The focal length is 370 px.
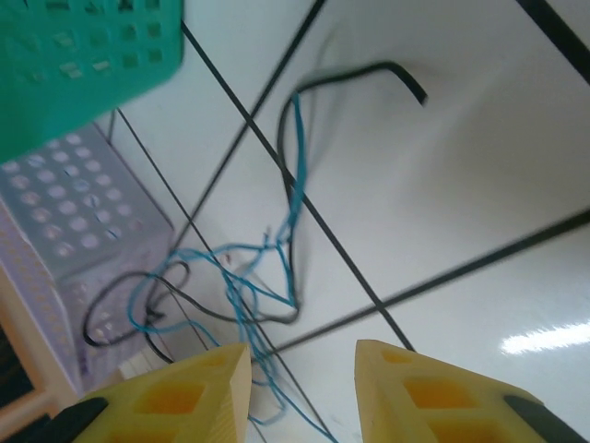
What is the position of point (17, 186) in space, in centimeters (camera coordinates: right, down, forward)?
(-17.1, -2.4, 22.2)

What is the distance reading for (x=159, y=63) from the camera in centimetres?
16.7

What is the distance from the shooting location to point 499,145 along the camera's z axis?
100 mm

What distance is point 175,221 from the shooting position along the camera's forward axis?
0.255 metres

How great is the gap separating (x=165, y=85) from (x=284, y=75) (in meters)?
0.092

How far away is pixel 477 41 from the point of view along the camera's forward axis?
0.095 m

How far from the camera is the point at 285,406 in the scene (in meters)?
0.246

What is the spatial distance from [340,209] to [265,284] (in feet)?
0.262

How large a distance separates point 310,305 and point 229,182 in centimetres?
7.7

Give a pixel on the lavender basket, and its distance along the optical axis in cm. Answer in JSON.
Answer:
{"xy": [75, 212], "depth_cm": 23.1}

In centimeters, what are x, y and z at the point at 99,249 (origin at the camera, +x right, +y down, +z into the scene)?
(-12.1, 1.5, 22.3)

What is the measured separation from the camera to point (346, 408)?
0.198 m

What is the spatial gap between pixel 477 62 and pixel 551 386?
0.336 feet

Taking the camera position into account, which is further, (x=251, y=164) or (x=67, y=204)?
(x=67, y=204)

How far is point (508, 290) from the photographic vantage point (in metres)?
0.113

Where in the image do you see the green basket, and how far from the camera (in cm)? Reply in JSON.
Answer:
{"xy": [84, 65], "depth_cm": 13.5}

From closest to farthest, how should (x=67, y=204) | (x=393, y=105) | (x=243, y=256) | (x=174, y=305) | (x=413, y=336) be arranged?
(x=393, y=105) → (x=413, y=336) → (x=243, y=256) → (x=67, y=204) → (x=174, y=305)

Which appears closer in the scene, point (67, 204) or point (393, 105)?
point (393, 105)

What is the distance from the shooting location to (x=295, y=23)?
0.130 meters
